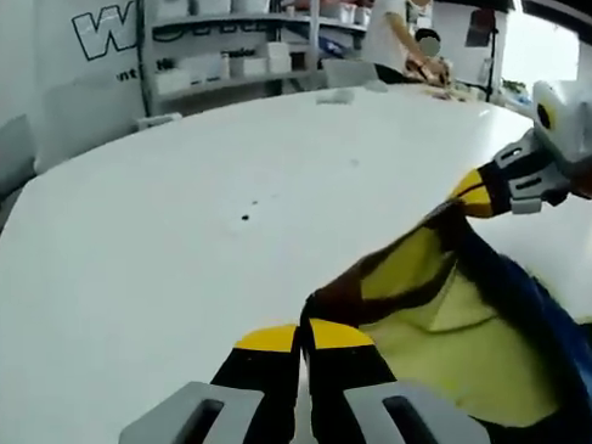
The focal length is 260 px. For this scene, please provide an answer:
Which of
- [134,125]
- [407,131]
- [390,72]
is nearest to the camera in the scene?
[407,131]

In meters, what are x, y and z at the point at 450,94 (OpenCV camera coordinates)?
(0.995, -0.808, 1.292)

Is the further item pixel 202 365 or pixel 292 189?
pixel 292 189

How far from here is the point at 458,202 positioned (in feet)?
0.675

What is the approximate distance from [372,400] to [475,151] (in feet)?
2.214

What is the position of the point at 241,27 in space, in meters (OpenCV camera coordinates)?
(-0.616, -2.069, 2.145)

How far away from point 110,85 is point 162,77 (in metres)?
0.755

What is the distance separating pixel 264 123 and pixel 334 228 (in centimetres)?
45.0

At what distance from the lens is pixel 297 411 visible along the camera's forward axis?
0.475ft

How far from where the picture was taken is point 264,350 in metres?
0.086

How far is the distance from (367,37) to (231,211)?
72.53 inches

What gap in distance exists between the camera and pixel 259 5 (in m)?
1.622

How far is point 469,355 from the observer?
150 mm

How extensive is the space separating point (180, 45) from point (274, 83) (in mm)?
1199

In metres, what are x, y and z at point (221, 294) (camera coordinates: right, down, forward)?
(-0.070, 0.069, 0.229)

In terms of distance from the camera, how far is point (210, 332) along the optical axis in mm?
197

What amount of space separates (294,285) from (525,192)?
23.0 cm

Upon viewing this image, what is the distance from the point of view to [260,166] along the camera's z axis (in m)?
0.436

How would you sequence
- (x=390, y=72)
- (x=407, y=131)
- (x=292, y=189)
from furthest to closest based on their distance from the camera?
(x=390, y=72) > (x=407, y=131) > (x=292, y=189)

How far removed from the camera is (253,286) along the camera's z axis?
0.238 meters

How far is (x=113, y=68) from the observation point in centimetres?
155.2

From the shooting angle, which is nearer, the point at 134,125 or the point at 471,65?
the point at 134,125

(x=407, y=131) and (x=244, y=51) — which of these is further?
(x=244, y=51)
